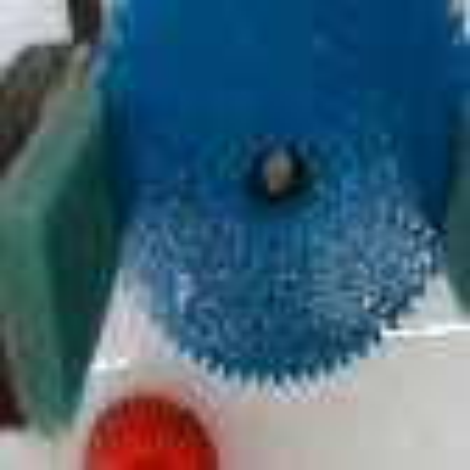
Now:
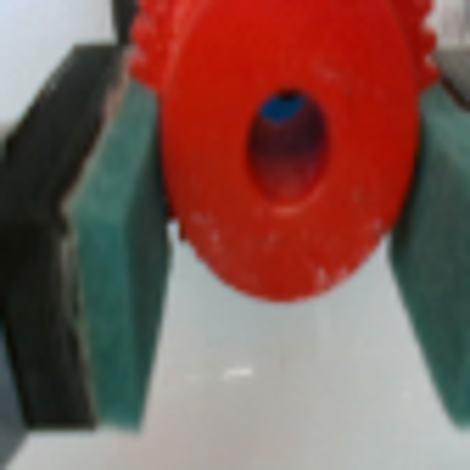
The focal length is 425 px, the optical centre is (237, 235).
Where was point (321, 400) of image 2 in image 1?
[331, 386]
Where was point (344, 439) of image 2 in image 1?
[353, 425]
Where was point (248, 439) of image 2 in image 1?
[260, 425]
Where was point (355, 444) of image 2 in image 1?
[363, 431]
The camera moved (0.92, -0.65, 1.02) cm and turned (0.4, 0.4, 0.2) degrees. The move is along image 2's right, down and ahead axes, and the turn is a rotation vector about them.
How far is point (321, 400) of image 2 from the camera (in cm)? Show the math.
Same point in image 1: (331, 386)
Lens distortion: too large to triangulate
Estimated depth ≈ 35.8 cm
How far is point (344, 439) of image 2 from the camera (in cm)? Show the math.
Same point in image 1: (353, 425)
Lens distortion: too large to triangulate
Estimated depth ≈ 37.1 cm
